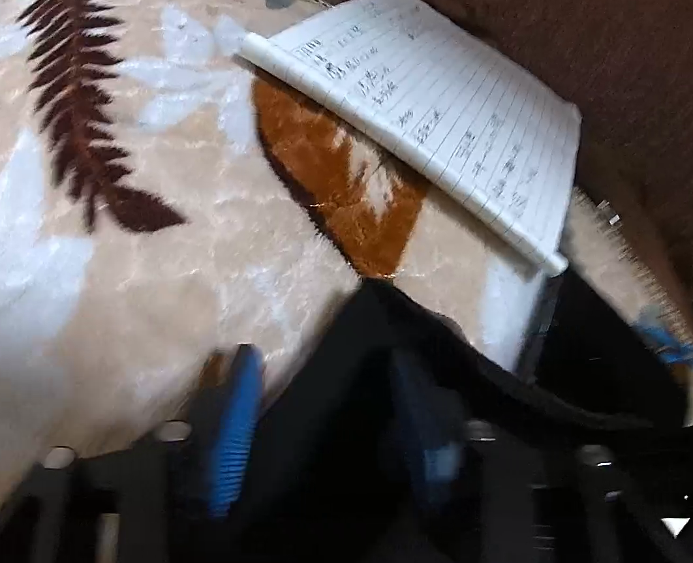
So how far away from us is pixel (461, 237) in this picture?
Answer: 18.0 cm or so.
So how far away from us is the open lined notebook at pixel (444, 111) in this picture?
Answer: 20.5 cm or so.
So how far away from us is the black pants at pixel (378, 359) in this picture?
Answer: 13.7 cm or so.
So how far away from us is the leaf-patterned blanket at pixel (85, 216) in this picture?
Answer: 12.2 cm or so.
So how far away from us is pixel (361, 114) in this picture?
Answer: 17.0 cm or so.
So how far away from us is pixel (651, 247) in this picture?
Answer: 24.1 cm or so.
